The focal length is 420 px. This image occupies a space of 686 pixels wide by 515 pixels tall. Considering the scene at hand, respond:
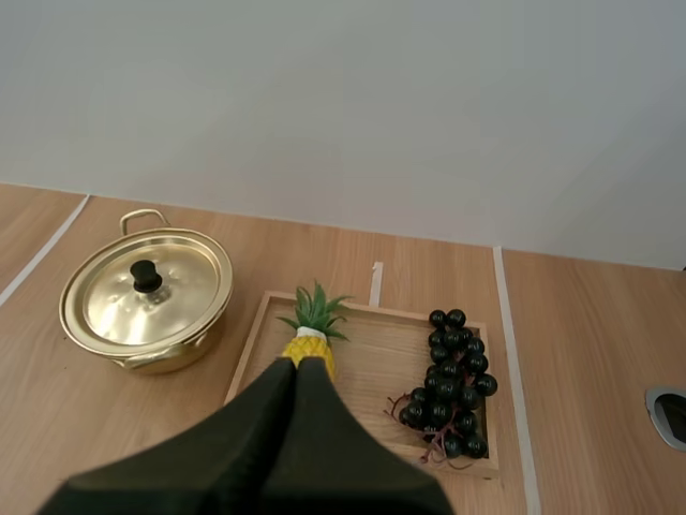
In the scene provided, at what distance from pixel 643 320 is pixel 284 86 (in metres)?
0.520

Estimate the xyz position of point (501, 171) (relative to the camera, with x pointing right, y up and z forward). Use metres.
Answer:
(0.188, 0.109, 0.500)

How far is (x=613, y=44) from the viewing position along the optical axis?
1.251ft

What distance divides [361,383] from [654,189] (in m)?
0.413

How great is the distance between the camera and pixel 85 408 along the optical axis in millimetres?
415

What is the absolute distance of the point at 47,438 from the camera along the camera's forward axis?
39.4 centimetres

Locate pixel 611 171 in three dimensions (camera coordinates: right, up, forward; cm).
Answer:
(30.9, 10.5, 47.8)

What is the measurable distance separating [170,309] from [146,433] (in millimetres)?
123

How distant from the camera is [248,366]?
1.435ft

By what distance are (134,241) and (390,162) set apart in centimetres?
31.5

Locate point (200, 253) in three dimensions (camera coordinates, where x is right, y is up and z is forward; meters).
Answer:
(-0.164, 0.009, 0.469)

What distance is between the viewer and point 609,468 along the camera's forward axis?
0.397 meters

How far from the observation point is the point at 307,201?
58.0 cm

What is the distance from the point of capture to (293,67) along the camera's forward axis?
0.440m

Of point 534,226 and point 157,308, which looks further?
point 534,226

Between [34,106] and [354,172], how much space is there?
41.6 cm

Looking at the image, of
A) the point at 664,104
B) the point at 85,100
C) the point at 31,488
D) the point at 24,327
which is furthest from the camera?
the point at 85,100

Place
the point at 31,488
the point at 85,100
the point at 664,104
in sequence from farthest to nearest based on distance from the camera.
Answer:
the point at 85,100 → the point at 664,104 → the point at 31,488

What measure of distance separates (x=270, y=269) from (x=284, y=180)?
121 mm

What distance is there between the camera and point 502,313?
51.4cm

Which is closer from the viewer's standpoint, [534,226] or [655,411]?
[655,411]

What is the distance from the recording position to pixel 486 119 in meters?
0.454
